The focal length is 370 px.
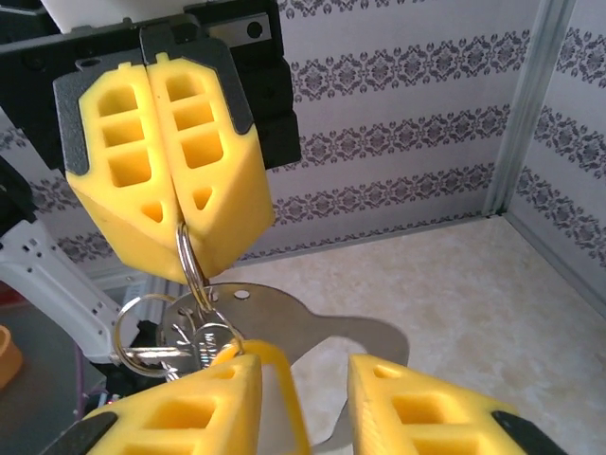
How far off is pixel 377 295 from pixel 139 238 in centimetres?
64.3

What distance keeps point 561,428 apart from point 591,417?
4.7 centimetres

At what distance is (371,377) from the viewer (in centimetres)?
7.7

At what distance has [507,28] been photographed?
0.65 m

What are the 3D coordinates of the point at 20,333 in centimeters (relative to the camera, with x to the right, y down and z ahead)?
(-54.0, 19.4, 70.3)

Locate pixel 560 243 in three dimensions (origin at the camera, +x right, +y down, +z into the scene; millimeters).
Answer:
(515, 23, 740)

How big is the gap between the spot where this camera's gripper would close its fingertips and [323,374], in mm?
528

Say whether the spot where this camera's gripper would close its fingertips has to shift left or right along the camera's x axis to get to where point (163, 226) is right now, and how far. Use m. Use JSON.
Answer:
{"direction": "left", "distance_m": 0.034}

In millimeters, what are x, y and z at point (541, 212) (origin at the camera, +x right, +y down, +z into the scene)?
(500, -39, 777)

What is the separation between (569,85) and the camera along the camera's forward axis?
650 millimetres

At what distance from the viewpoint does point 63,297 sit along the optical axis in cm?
42.0

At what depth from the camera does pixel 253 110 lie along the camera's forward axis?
6.14 inches

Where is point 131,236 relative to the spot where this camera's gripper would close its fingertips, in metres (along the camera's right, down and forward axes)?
(-0.044, -0.034, 0.000)

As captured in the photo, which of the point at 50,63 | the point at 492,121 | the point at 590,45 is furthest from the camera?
the point at 492,121

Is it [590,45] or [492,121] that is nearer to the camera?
[590,45]

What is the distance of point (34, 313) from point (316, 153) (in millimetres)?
647

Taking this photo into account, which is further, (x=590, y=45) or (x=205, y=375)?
(x=590, y=45)

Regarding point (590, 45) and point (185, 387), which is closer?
point (185, 387)

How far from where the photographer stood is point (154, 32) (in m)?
0.12

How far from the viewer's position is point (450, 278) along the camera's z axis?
0.71 meters

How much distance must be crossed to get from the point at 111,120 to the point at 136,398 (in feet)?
0.23

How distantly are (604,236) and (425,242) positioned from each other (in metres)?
0.31

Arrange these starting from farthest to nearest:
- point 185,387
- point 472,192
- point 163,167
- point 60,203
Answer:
point 472,192 → point 60,203 → point 163,167 → point 185,387

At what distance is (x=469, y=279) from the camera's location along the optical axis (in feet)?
2.32

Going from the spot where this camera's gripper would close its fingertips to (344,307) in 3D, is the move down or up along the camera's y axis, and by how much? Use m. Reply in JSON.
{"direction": "down", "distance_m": 0.104}

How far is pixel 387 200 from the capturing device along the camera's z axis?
2.762ft

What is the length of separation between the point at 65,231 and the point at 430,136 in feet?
2.49
